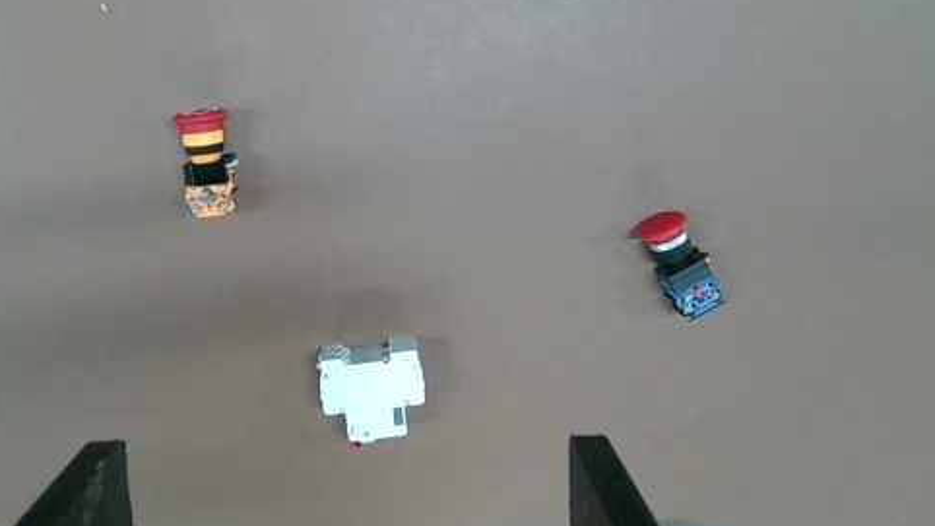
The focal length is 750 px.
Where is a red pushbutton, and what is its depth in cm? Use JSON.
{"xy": [677, 263], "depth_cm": 56.7}
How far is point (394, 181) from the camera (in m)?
0.579
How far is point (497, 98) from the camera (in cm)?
57.3
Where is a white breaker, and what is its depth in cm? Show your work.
Location: (365, 389)
Opposite edges: (321, 398), (425, 385)
Apparent size = sqrt((425 - 321)^2 + (398 - 385)^2) = 105 px
Actual size ≈ 7.8 cm
Distance from the camera = focal length * actual size / apparent size = 750 * 7.8 / 105 = 55.7 cm
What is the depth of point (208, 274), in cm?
58.3
